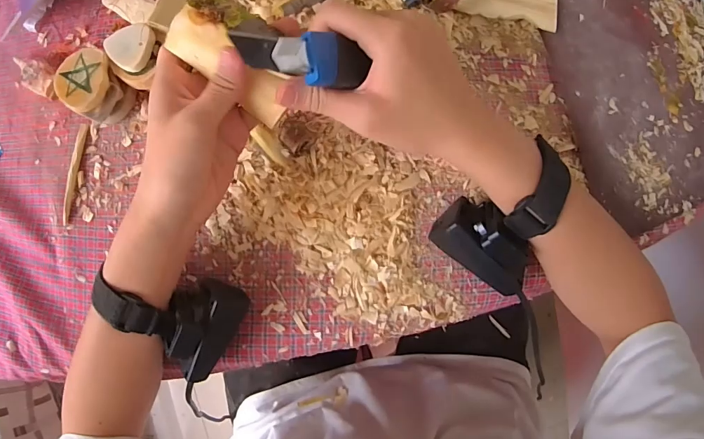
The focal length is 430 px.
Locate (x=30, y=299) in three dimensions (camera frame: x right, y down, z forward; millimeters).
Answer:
(-266, 77, 287)

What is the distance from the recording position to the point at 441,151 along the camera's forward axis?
9.04 inches

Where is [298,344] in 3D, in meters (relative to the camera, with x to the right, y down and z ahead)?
(-0.036, 0.089, 0.294)

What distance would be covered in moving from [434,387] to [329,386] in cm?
11.5

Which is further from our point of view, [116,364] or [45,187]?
[45,187]

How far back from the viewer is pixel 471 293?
298mm

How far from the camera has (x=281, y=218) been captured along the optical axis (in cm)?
30.0

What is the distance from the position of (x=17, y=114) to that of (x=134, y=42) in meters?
0.164

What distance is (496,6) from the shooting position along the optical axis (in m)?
0.293

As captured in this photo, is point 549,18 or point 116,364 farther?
point 549,18

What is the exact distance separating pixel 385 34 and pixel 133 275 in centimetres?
19.6

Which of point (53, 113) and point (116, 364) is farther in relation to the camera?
point (53, 113)

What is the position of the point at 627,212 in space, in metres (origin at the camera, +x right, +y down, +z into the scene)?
(0.227, 0.001, 0.301)

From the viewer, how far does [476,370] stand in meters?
0.442

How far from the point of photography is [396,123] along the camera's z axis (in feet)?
0.721

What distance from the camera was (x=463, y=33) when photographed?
0.309 metres

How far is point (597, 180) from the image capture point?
301 millimetres

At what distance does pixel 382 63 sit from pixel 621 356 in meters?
0.264

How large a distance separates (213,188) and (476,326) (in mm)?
359

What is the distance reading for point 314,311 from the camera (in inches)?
11.63

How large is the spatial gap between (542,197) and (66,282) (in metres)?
0.354
